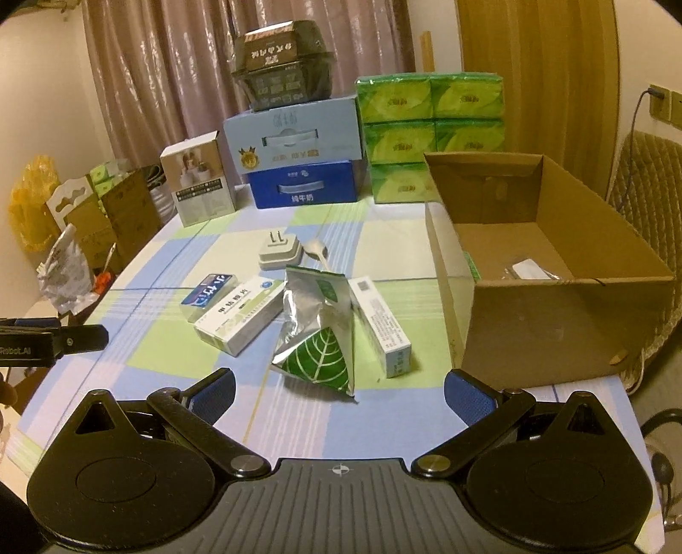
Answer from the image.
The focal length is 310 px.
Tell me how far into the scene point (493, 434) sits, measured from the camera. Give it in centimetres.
The camera is separated from point (493, 434) by 6.5 cm.
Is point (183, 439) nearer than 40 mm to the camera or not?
No
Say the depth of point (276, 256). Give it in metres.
Point (276, 256) has a depth from the camera of 0.473 m.
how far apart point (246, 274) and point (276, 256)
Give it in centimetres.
In the real scene, point (246, 274) and point (276, 256) are separated by 6.0 cm, point to point.
